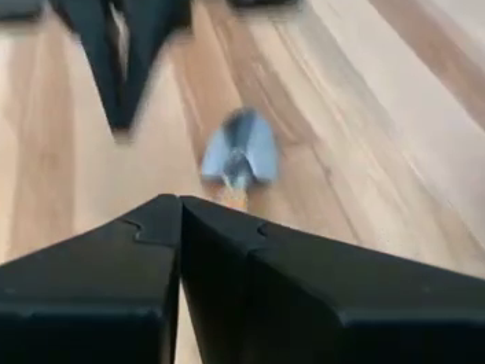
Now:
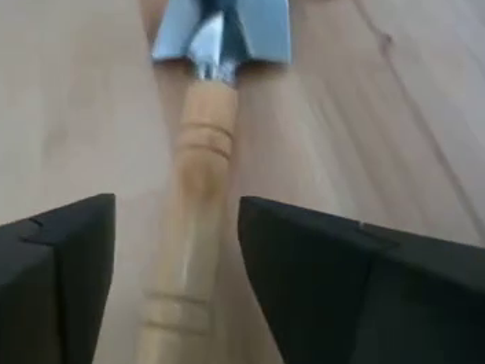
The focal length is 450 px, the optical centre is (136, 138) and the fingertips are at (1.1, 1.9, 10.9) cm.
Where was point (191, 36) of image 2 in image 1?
[223, 163]
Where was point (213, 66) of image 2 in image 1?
[234, 180]
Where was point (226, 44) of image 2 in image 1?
[240, 169]
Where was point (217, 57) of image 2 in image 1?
[237, 175]
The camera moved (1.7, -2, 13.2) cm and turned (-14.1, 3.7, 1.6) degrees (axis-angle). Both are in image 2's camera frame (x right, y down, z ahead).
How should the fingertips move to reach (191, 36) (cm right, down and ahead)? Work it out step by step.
Same point in image 1: (223, 163)
Lens distortion: small, but there's too little parallax to triangulate reliably
Depth: about 15.4 cm
Right of the camera = (x - centre x) * depth / focal length = (191 - 136) * 15.4 / 450 = 1.9 cm
Down from the camera = (y - centre y) * depth / focal length = (36 - 138) * 15.4 / 450 = -3.5 cm
From the fingertips = (right, down, depth) - fingertips = (1.9, -3.5, 15.4) - (1.1, 1.9, 10.9) = (0.8, -5.4, 4.5) cm
Would the fingertips close on that exact spot? no
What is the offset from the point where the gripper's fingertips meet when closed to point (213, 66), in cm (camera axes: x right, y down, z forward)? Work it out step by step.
Same point in image 1: (234, 180)
Lens distortion: small
With the camera's turn undone = (234, 180) rotated by (14.1, -3.7, -1.6) degrees = (204, 66)
Disparity in x = 204 - 213 = -9 px, too small to triangulate
Depth: about 14.8 cm
Right of the camera = (x - centre x) * depth / focal length = (213 - 136) * 14.8 / 450 = 2.5 cm
Down from the camera = (y - centre y) * depth / focal length = (66 - 138) * 14.8 / 450 = -2.4 cm
From the fingertips = (right, down, depth) - fingertips = (2.5, -2.4, 14.8) - (1.1, 1.9, 10.9) = (1.4, -4.3, 3.9) cm
Would the fingertips close on that exact spot? no
